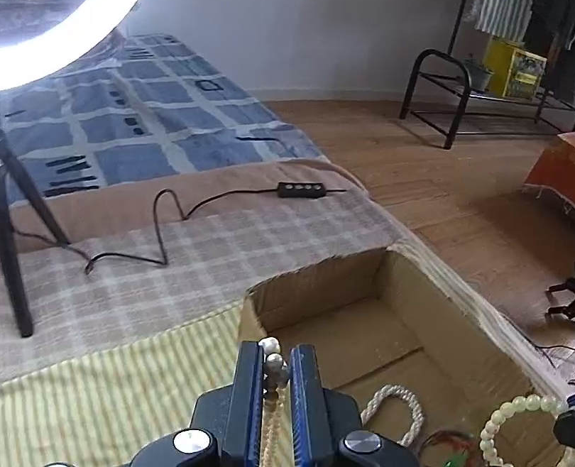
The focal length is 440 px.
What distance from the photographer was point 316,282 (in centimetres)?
39.3

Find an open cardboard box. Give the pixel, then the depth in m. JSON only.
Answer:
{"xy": [435, 326], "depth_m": 0.389}

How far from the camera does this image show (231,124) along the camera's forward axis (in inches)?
32.21

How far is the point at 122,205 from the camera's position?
1.689 feet

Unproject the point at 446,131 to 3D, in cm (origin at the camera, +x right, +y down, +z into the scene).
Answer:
(70.1, -45.1, 180.9)

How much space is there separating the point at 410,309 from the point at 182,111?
619mm

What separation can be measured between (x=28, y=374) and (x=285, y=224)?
13.45 inches

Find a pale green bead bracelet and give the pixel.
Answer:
[521, 440]

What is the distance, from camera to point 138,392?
0.316 m

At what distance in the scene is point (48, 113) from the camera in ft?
2.456

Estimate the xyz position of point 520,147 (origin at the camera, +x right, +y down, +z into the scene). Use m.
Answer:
(1.254, -0.468, 2.084)

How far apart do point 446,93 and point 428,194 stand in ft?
3.712

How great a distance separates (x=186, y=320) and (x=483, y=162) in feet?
5.591

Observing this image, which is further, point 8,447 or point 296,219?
point 296,219

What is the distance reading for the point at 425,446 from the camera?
1.020 ft

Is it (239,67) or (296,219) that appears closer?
(296,219)

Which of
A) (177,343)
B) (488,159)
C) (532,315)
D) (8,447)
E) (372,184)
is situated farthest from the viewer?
(488,159)

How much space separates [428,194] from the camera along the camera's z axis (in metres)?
1.408

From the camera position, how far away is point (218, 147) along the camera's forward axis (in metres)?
0.717
